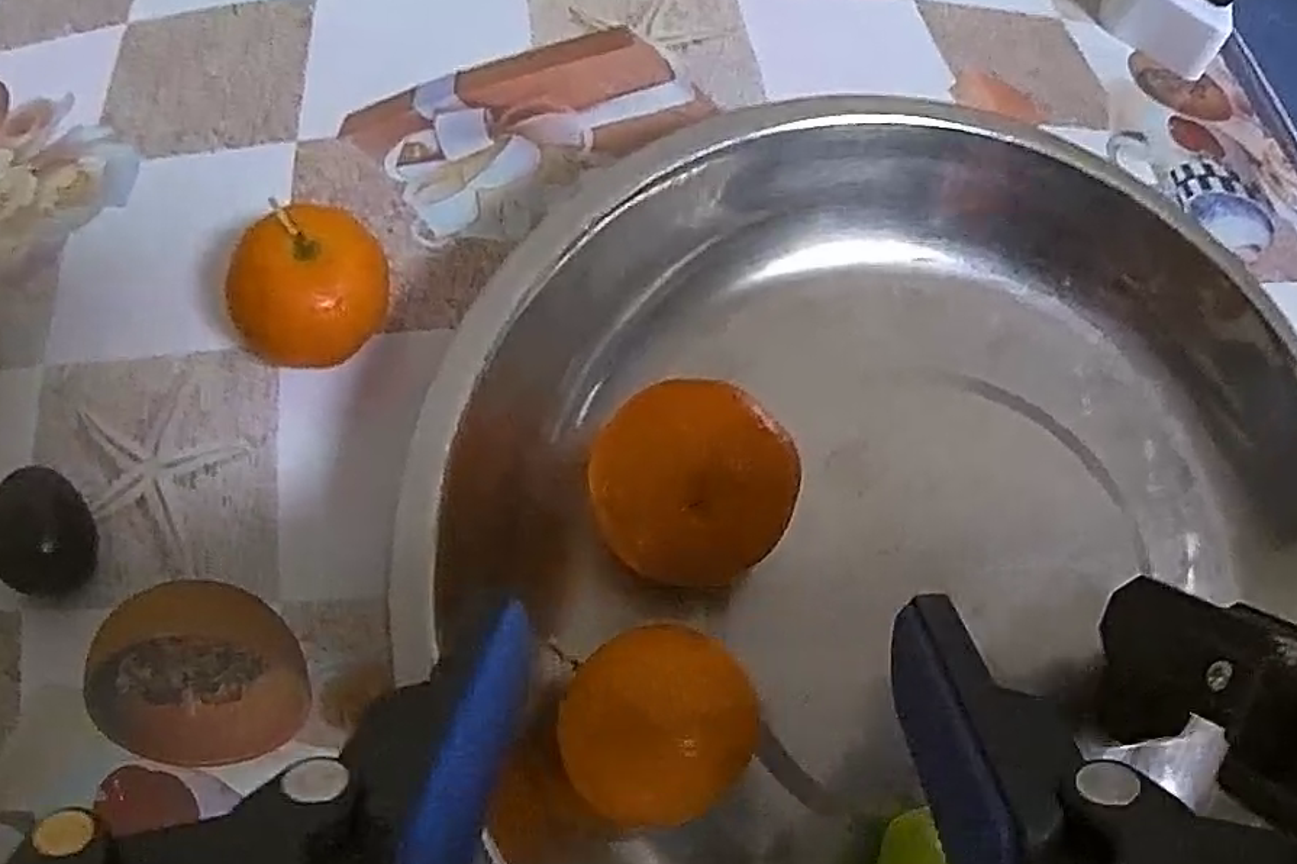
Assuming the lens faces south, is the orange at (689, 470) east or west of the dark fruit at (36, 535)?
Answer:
west
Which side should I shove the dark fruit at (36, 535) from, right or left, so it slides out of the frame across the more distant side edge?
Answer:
left
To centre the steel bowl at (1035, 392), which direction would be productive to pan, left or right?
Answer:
right
